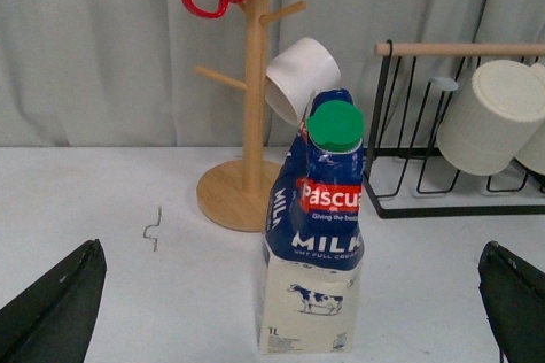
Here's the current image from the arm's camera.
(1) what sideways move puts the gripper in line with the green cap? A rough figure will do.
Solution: Right by 45 mm.
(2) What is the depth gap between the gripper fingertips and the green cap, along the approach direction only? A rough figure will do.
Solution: About 155 mm.
